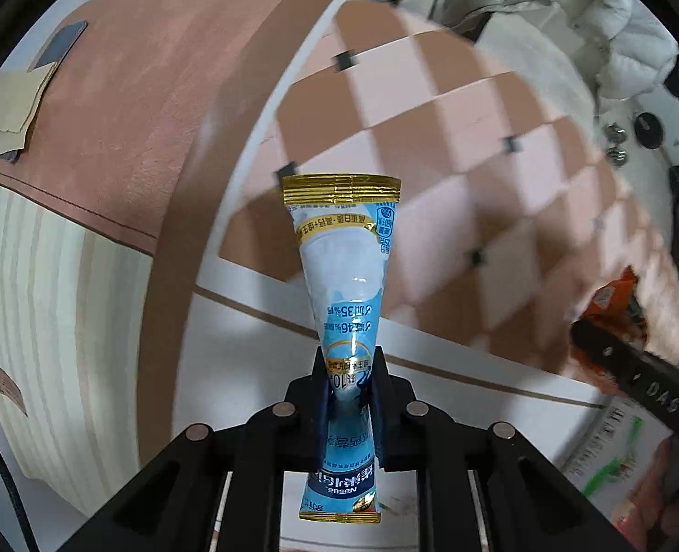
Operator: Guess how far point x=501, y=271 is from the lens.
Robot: Approx. 0.188 metres.
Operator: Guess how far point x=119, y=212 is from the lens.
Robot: Approx. 0.153 metres.
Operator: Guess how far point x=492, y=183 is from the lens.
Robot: Approx. 0.178 metres.
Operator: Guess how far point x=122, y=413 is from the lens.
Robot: Approx. 0.171 metres.
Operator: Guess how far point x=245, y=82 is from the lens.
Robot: Approx. 0.152 metres.
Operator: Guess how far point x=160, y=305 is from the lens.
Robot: Approx. 0.165 metres.
